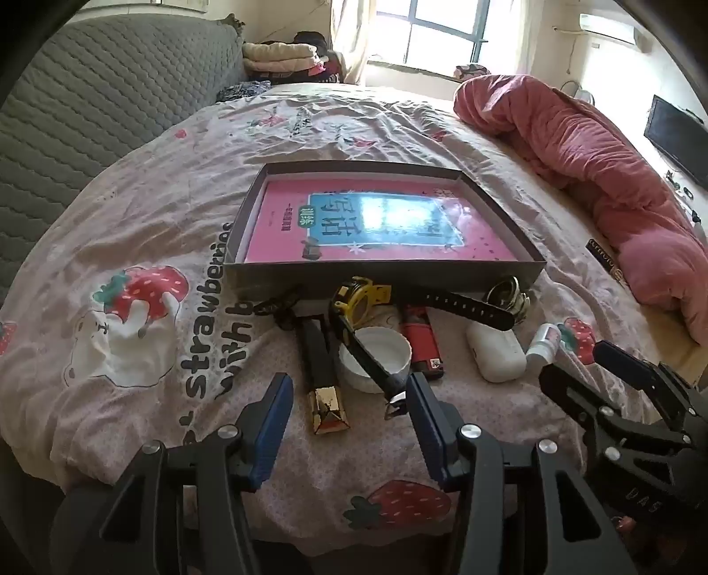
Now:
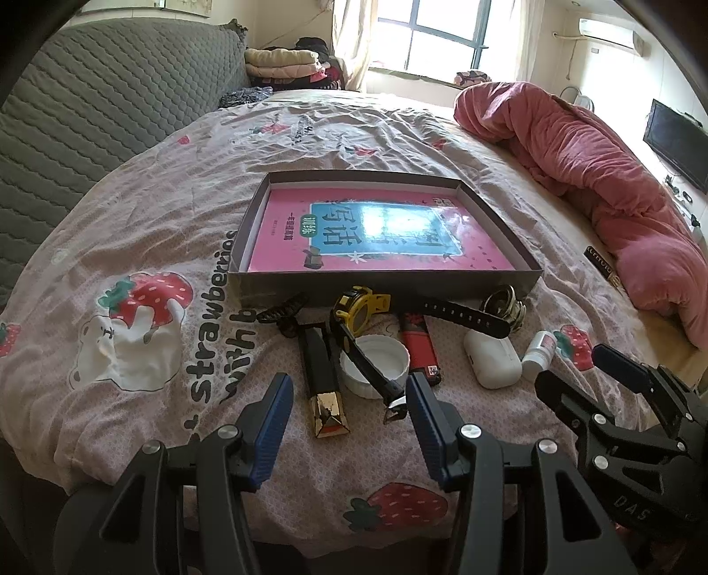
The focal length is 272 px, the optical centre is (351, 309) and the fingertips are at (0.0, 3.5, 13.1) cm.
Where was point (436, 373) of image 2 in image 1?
[438, 366]
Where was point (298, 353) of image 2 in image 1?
[296, 346]
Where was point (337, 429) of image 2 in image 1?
[337, 425]
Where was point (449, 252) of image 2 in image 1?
[450, 243]
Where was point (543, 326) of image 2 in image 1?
[546, 319]
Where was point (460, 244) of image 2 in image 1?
[462, 235]
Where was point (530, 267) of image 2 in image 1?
[533, 258]
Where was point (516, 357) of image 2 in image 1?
[520, 350]
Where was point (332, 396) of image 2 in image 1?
[332, 390]
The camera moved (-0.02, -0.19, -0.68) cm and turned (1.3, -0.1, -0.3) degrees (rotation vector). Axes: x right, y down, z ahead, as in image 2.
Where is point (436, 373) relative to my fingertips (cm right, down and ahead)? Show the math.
Match in image 1: (438, 366)
Lens distortion: small
Corrected for the turn = (438, 366) rotated by (-1.3, 0.1, 0.3) degrees = (439, 373)
Parallax in x = 439 - 436 = 3 px, too small to triangulate
Depth ≈ 19.2 cm
Right of the camera ≈ 6.3 cm
Down from the camera ≈ 4.8 cm
Offset = (right, down, depth) - fingertips = (6.3, 4.8, 19.2) - (0.0, 3.5, 13.1) = (6.3, 1.3, 6.1) cm
Between the fingers? no
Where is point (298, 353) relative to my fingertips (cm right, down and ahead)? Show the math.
Match in image 1: (296, 346)
Lens distortion: small
Corrected for the turn = (296, 346) rotated by (-1.3, 0.1, 0.3) degrees = (296, 352)
Parallax in x = 296 - 298 = -2 px, too small to triangulate
Depth ≈ 20.1 cm
Right of the camera = (x - centre x) · depth / focal length = (298 - 351) · 20.1 / 272 = -3.9 cm
Down from the camera = (y - centre y) · depth / focal length = (353 - 309) · 20.1 / 272 = 3.3 cm
Offset = (right, down, depth) - fingertips = (-3.9, 3.3, 20.1) - (0.0, 3.5, 13.1) = (-3.9, -0.2, 7.0) cm
Between the fingers? no
